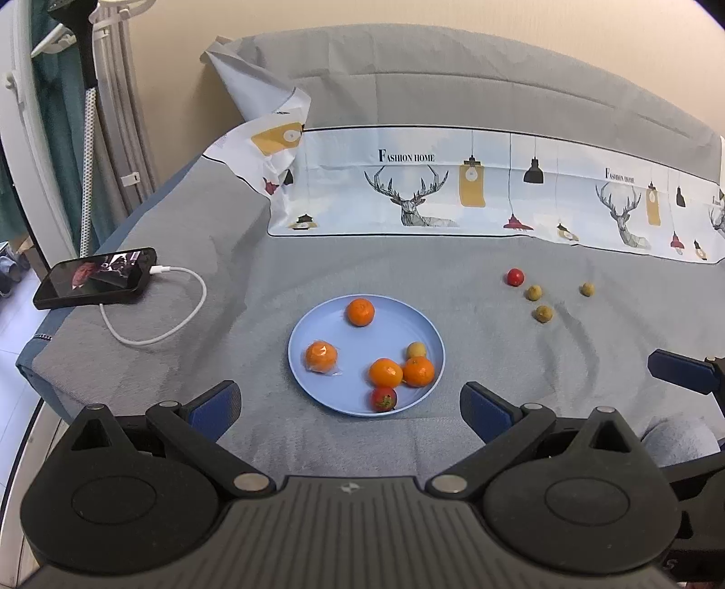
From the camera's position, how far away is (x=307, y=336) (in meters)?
0.448

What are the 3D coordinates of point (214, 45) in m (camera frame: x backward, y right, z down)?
(-0.571, -0.328, -0.605)

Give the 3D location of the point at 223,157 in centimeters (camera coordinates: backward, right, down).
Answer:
(-54.1, -23.6, -26.4)

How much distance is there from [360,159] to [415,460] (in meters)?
0.618

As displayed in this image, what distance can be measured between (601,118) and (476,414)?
0.921 metres

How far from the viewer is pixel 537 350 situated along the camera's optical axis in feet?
1.435

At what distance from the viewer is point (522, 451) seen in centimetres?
6.9

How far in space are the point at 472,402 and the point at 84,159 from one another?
2.690 ft

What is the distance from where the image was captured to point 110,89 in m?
0.509

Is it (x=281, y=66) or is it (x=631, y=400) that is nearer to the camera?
(x=631, y=400)

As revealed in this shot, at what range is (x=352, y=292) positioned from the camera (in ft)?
1.749

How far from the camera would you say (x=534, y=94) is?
0.596 m

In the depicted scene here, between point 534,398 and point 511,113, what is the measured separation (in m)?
0.629

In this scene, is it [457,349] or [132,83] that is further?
[132,83]

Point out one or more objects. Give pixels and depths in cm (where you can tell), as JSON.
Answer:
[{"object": "blue plate", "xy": [317, 324], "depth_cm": 46.6}, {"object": "printed deer cloth", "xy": [453, 190], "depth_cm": 73.3}, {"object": "white charging cable", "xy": [181, 325]}, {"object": "red cherry tomato", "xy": [515, 276], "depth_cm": 54.0}, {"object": "red strawberry", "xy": [384, 399], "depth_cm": 35.9}, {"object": "black phone", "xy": [95, 277], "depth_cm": 28.4}]

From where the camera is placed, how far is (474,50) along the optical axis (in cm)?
56.3

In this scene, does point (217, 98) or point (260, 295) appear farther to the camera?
point (217, 98)

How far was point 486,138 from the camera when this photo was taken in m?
0.665
